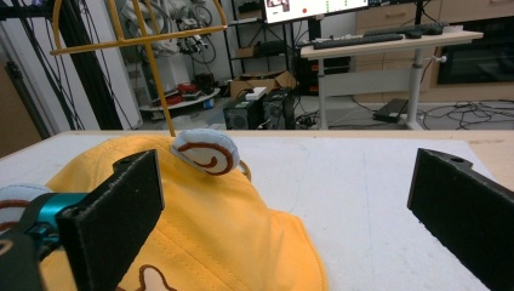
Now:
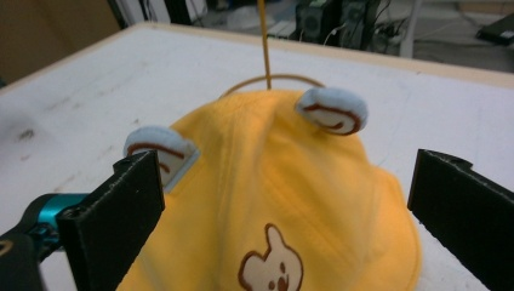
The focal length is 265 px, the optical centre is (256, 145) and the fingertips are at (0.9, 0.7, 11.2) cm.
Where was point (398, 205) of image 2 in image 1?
[302, 242]
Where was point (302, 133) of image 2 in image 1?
[187, 178]
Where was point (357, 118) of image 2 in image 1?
[224, 150]
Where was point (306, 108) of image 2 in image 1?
[179, 149]
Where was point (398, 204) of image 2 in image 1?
[302, 240]
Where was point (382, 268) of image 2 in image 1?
out of view
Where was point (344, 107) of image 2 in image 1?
[209, 140]
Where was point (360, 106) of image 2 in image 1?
[224, 138]
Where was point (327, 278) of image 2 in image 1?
out of view
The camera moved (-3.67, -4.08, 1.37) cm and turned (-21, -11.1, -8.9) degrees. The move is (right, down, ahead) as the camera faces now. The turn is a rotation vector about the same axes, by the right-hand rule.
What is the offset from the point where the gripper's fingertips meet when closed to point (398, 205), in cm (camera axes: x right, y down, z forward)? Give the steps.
Match in image 1: (302, 242)
Lens distortion: small
With the camera's turn undone = (302, 242) rotated by (21, 11.1, 8.9) degrees = (344, 153)
Shift in x = 344 − 398 = -54 px
Pixels from centre = 344 − 256 = 88 px
Depth = (focal length × move right − pixels from centre × move ahead) ÷ shift = (265 × (-3.67) − 88 × 1.37) ÷ (-54) = (-972.55 − 120.56) ÷ (-54) = -1093.11 ÷ (-54) = 20.2 cm
Right of the camera = (x − centre x) × depth ÷ focal length = (398 − 256) × 20.2 ÷ 265 = 10.8 cm
Down from the camera = (y − centre y) × depth ÷ focal length = (205 − 145) × 20.2 ÷ 265 = 4.6 cm
From the fingertips = (right, down, depth) − fingertips = (10.8, 4.6, 20.2) − (0.9, 0.7, 11.2) = (9.9, 3.9, 9.0) cm
If I closed now, would that point be between the fingertips? no
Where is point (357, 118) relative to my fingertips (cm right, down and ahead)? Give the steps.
Match in image 1: (224, 150)
Lens distortion: small
With the camera's turn undone = (224, 150) rotated by (21, 11.1, 8.9) degrees = (283, 48)
Shift in x = 283 − 357 = -74 px
Pixels from centre = 283 − 256 = 27 px
Depth = (focal length × move right − pixels from centre × move ahead) ÷ shift = (265 × (-3.67) − 27 × 1.37) ÷ (-74) = (-972.55 − 36.99) ÷ (-74) = -1009.54 ÷ (-74) = 13.6 cm
Right of the camera = (x − centre x) × depth ÷ focal length = (357 − 256) × 13.6 ÷ 265 = 5.2 cm
Down from the camera = (y − centre y) × depth ÷ focal length = (118 − 145) × 13.6 ÷ 265 = -1.4 cm
From the fingertips = (right, down, depth) − fingertips = (5.2, -1.4, 13.6) − (0.9, 0.7, 11.2) = (4.3, -2.1, 2.4) cm
If I closed now, would that point be between the fingertips? no
